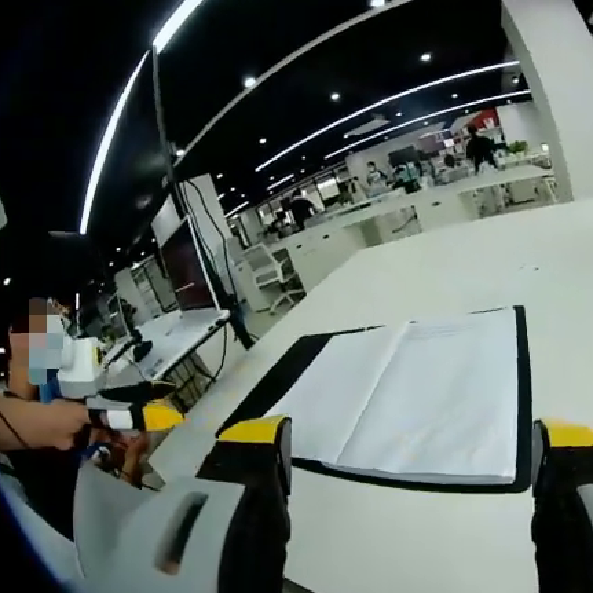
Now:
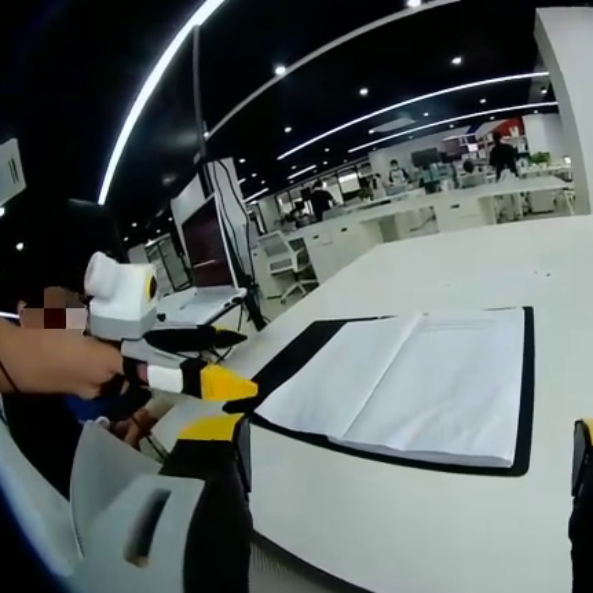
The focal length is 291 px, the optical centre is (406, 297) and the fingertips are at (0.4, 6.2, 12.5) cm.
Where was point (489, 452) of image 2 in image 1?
[488, 470]
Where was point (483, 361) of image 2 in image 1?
[477, 369]
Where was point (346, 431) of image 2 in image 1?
[339, 455]
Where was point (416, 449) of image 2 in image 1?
[411, 470]
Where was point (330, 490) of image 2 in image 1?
[326, 516]
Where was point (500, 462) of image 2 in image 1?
[499, 480]
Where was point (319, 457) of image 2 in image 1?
[314, 482]
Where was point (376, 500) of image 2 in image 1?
[372, 524]
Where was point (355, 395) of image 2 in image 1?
[346, 415]
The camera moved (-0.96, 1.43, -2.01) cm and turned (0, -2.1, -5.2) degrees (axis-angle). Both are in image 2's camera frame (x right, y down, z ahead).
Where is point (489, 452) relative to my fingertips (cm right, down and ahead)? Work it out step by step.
Match in image 1: (488, 470)
Lens distortion: too large to triangulate
Estimated depth ≈ 23.3 cm
Right of the camera ≈ 7.7 cm
Down from the camera ≈ 14.3 cm
From the fingertips = (right, down, depth) − fingertips = (7.7, 14.3, 23.3) − (0.4, 6.2, 12.5) = (7.3, 8.1, 10.8) cm
Between the fingers? no
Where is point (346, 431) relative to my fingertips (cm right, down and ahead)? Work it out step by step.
Match in image 1: (339, 455)
Lens distortion: too large to triangulate
Estimated depth ≈ 31.2 cm
Right of the camera ≈ -7.1 cm
Down from the camera ≈ 15.8 cm
From the fingertips = (right, down, depth) − fingertips = (-7.1, 15.8, 31.2) − (0.4, 6.2, 12.5) = (-7.5, 9.6, 18.7) cm
Between the fingers? no
